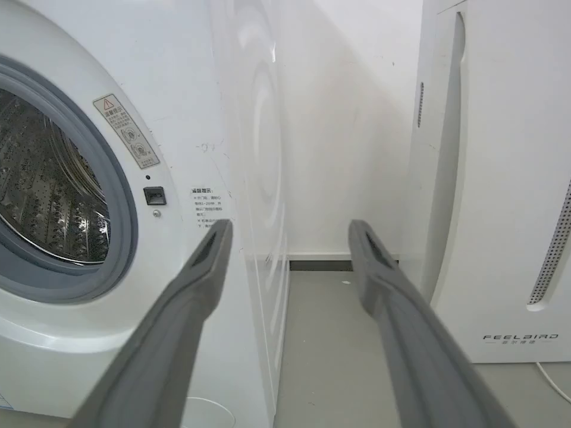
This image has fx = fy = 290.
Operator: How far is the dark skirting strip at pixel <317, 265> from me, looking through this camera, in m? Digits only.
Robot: 0.972
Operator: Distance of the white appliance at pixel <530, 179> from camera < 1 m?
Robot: yes
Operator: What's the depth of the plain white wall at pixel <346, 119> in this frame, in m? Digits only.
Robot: 0.751
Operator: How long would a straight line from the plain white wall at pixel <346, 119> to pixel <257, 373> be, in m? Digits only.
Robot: 0.609
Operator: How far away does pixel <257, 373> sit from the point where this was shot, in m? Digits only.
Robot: 0.426
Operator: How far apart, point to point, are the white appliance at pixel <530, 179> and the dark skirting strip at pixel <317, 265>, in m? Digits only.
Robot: 0.648
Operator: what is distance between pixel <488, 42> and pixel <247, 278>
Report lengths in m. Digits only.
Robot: 0.419
